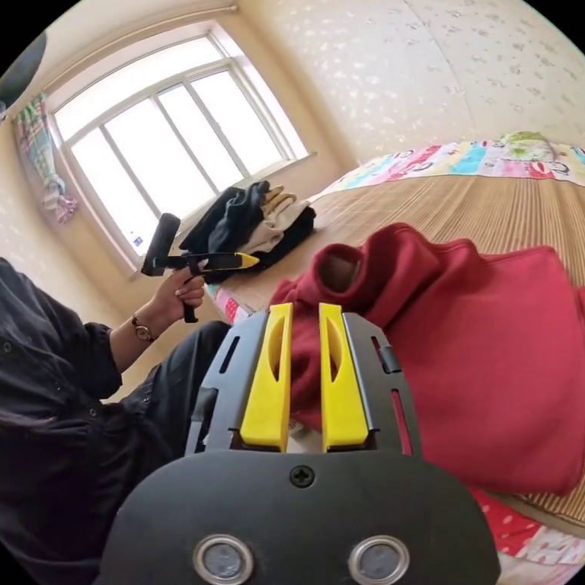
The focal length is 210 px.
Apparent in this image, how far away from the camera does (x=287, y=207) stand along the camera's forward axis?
0.85 meters

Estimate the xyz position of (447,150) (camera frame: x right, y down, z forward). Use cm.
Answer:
(105.7, -102.0, 106.8)

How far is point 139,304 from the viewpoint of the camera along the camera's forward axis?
1.74 meters

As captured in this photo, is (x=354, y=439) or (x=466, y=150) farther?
(x=466, y=150)

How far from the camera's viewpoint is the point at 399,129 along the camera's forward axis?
146.4 cm

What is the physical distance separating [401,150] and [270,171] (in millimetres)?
1327

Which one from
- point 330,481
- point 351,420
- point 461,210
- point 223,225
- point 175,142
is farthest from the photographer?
point 175,142

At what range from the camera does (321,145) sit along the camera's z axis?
215.7 centimetres

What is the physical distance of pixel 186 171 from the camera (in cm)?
182.2

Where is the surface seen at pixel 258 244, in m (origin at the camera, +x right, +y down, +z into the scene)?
(-0.126, -0.176, 0.779)

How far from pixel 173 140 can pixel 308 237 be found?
77.93 inches

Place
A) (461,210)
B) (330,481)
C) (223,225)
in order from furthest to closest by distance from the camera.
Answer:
(223,225)
(461,210)
(330,481)

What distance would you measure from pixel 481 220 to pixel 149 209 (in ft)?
7.73

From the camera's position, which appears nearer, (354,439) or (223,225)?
(354,439)

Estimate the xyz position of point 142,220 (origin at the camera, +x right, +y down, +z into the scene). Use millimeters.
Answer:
(-1435, -708, 1710)

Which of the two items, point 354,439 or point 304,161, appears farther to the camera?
point 304,161

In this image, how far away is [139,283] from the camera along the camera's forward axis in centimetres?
173.4

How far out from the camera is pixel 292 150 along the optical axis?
214.6 centimetres

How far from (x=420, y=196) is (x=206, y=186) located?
198.9 centimetres

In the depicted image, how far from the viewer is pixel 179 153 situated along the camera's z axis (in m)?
1.74

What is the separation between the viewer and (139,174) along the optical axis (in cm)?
160.7

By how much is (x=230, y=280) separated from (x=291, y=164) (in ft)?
5.89
